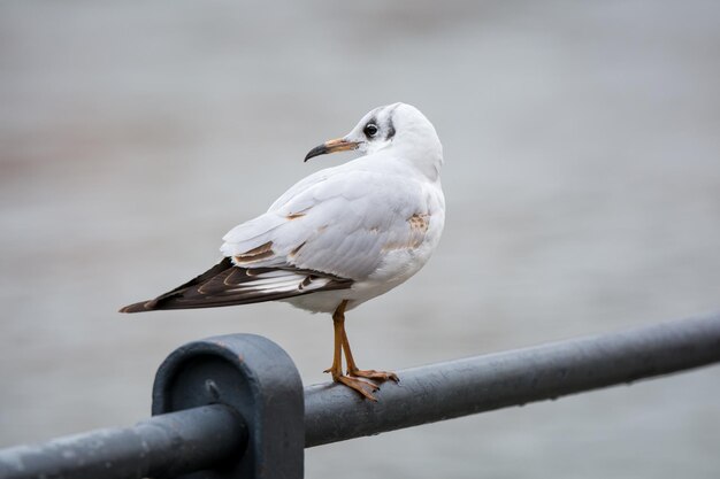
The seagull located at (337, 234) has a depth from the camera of 1.377 m.
